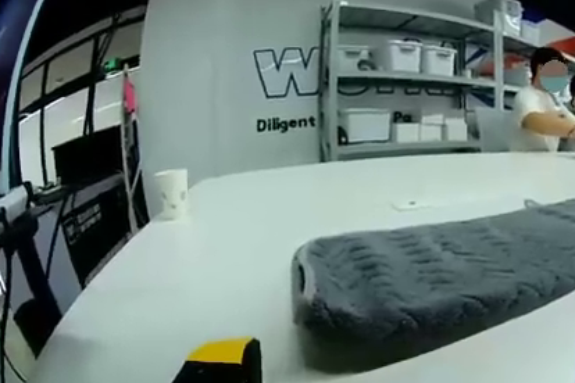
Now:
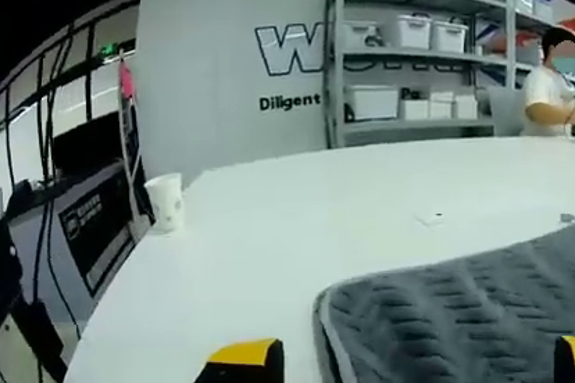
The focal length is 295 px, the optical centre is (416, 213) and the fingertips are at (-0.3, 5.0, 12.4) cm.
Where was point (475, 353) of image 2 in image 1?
[422, 280]
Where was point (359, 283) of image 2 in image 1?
[333, 239]
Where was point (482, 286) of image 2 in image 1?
[438, 241]
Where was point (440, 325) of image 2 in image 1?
[396, 263]
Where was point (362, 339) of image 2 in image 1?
[330, 271]
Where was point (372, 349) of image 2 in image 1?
[336, 276]
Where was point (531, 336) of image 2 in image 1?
[474, 272]
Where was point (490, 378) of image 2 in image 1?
[431, 292]
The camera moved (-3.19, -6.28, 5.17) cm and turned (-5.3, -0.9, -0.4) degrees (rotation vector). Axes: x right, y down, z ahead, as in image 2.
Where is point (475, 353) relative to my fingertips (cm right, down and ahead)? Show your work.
Same point in image 1: (422, 280)
Lens distortion: too large to triangulate
Depth by eye ≈ 17.6 cm
Right of the camera ≈ 3.9 cm
Down from the camera ≈ 9.3 cm
Offset = (right, down, depth) − fingertips = (3.9, 9.3, 17.6) − (-0.3, 5.0, 12.4) = (4.2, 4.3, 5.2) cm
Is that point where the fingertips would close? no
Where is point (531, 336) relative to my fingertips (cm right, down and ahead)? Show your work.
Same point in image 1: (474, 272)
Lens distortion: too large to triangulate
Depth by eye ≈ 18.8 cm
Right of the camera ≈ 8.3 cm
Down from the camera ≈ 8.9 cm
Offset = (right, down, depth) − fingertips = (8.3, 8.9, 18.8) − (-0.3, 5.0, 12.4) = (8.6, 3.9, 6.4) cm
Is that point where the fingertips would close? no
